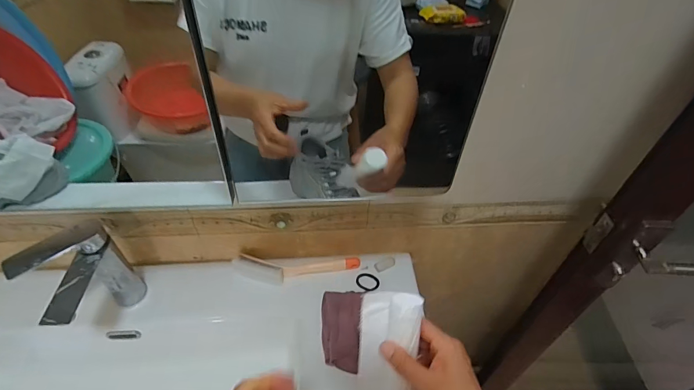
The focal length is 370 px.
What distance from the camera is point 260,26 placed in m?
0.700

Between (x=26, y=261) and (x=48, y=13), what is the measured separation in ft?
4.417

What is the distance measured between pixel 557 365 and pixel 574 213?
39.72 inches

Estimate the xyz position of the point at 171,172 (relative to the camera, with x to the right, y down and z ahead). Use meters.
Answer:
(-0.876, -0.112, 1.848)

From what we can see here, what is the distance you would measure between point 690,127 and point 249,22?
0.673m

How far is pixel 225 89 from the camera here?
68.7 centimetres

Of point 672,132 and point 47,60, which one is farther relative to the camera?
point 47,60

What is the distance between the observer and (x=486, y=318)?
91.8 cm

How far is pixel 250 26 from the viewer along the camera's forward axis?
697mm

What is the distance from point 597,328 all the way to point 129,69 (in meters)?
2.275

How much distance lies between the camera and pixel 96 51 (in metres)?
1.480

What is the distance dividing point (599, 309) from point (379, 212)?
1450mm

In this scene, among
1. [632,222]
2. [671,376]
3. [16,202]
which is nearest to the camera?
[632,222]

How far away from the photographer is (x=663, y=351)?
130.2 cm

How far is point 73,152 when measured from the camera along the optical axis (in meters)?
1.098

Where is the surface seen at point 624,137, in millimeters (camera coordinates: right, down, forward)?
(413, -86, 551)

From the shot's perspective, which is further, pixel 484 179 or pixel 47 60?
pixel 47 60

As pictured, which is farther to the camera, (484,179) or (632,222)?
(484,179)

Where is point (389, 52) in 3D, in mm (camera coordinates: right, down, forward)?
(84, -284, 739)

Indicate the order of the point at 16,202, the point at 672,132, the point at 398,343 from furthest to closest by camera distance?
the point at 16,202 → the point at 672,132 → the point at 398,343

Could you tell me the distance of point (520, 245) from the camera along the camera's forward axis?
0.757m

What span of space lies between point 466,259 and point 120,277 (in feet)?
2.155

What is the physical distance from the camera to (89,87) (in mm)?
1450
